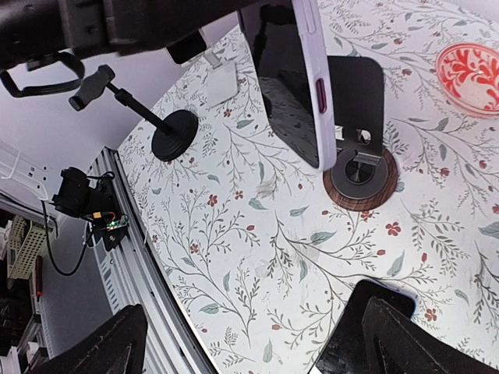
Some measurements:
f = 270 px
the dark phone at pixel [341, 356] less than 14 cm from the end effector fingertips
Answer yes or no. no
